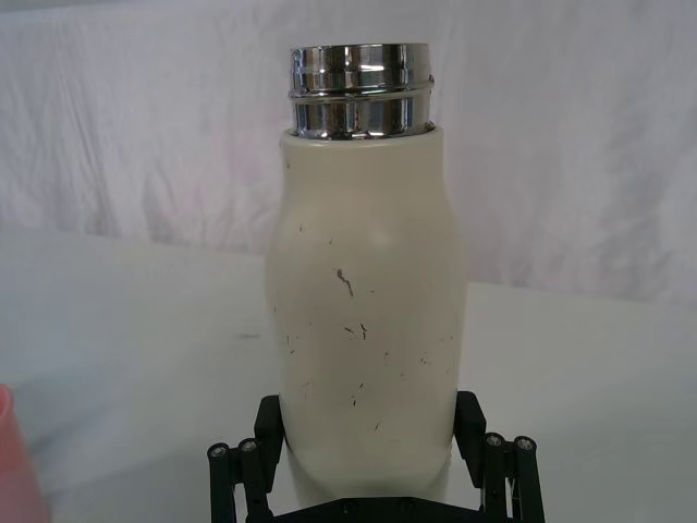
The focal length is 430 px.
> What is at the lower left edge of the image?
It is a smooth pink object, only partly in view, that looks like a cup.
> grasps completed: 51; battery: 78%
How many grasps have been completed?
51 grasps
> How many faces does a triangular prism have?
Five faces
> What's the straight distance from the cream-white speckled thermos @ (368, 326) over to the spot at (628, 392)? Report lengths in cm.
27.9
> How far does the camera sit from the spot at (399, 140)? Report lengths in cm.
11.0
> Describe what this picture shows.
A scuffed, cream-coloured bottle stands between the black fingers of a gripper, with a pale surface and fabric behind it.
> which is nearer, the cream-white speckled thermos @ (368, 326) or the spot at (639, 246)
cream-white speckled thermos @ (368, 326)
> Which is nearer to the camera, would you say: the spot at (628, 392) or the spot at (10, 247)?
spot at (628, 392)
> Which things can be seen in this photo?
A cream bottle with a shiny metal top, black gripper fingers, part of a pink object, a white surface and a pale cloth backdrop.
